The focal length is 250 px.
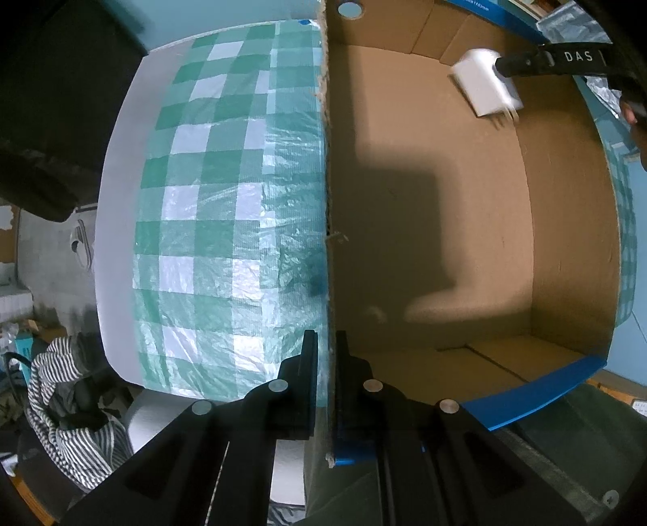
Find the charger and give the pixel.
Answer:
(485, 87)

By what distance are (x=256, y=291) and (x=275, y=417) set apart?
0.398 feet

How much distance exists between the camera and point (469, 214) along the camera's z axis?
182mm

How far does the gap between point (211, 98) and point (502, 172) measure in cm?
28.6

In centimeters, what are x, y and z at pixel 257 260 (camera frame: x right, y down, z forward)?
(-4.8, -0.9, 18.0)

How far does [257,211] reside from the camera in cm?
17.9

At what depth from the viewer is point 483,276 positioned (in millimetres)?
185

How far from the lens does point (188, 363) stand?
18.1cm

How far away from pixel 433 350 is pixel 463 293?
5.5 cm

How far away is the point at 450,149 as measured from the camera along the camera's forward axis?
179 millimetres

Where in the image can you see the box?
(566,243)

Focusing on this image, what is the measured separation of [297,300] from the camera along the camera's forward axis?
18.3 centimetres

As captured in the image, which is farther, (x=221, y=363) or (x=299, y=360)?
(x=221, y=363)

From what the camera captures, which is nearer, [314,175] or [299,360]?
[299,360]

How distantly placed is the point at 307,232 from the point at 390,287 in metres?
0.07

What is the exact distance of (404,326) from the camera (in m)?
0.18

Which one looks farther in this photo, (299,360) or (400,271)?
(400,271)

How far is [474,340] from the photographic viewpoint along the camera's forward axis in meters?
0.19

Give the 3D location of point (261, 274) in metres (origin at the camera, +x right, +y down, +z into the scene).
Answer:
(-0.045, 0.002, 0.181)
